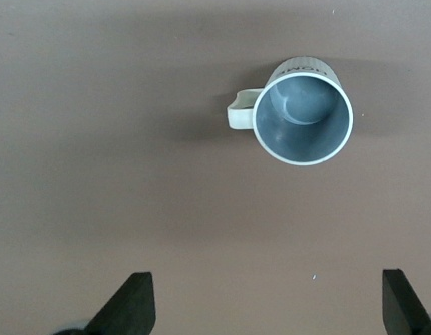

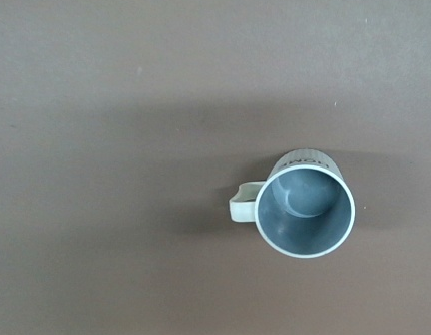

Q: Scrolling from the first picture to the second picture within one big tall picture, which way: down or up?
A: Up.
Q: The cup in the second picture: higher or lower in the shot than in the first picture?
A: Lower.
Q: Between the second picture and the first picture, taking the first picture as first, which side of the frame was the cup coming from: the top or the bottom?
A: The top.
